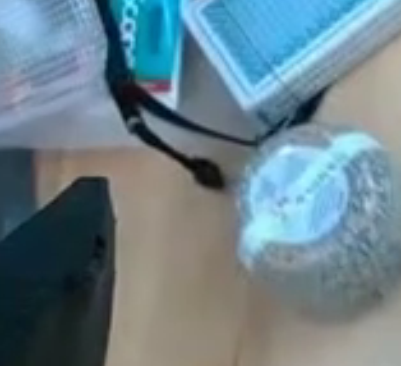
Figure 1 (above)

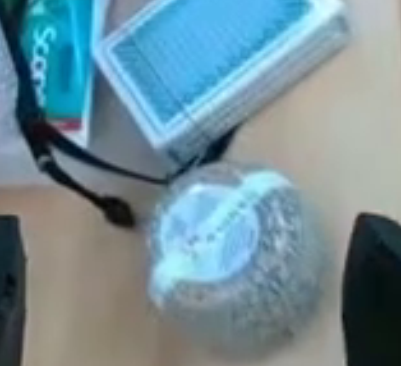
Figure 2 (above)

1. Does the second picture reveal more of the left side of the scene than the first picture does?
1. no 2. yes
1. no
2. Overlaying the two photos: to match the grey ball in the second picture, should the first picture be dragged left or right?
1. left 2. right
1. left
